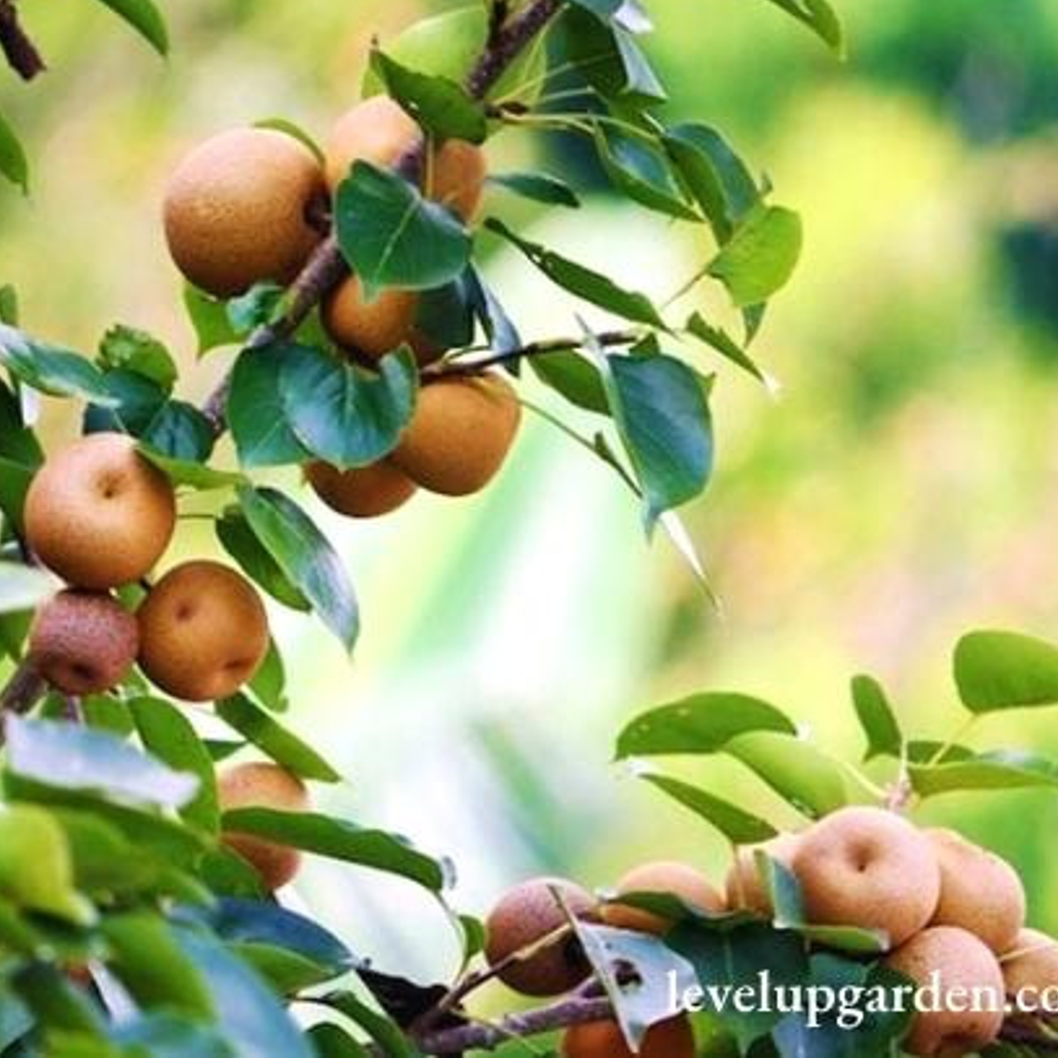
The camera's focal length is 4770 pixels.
The pear cluster near (x=279, y=232): less than 20 feet from camera? True or false?
=> true
Estimate the distance from the camera to the ripe pear near (x=243, y=211). Answer in a sentence.
=> The ripe pear near (x=243, y=211) sits about 7 feet away.
Quick sanity check: the dark green leaf near (x=302, y=557) more than 20 feet out from the camera? True or false?
=> false
